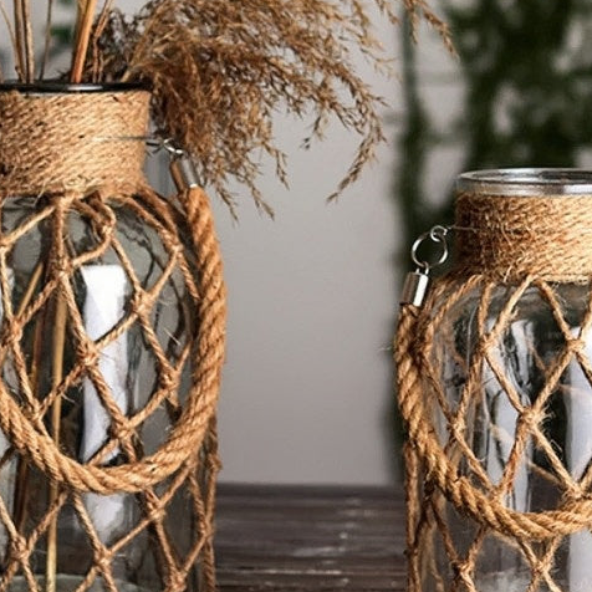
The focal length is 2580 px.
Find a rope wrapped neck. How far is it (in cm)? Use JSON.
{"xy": [47, 141], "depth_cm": 115.6}
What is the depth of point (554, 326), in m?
1.101
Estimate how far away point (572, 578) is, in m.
1.100
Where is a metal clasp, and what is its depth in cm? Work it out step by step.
Location: (424, 265)
Endpoints: (407, 306), (442, 224)
Size in pixels = sqrt((442 - 407)**2 + (306 - 224)**2) = 89 px
True size ~ 3.9 cm
Depth = focal length * true size / size in pixels = 2580 * 3.9 / 89 = 113.1 cm
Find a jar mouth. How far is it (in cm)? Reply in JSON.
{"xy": [41, 86], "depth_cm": 115.8}
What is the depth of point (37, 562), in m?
1.161
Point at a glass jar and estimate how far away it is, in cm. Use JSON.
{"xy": [49, 379], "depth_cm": 115.0}
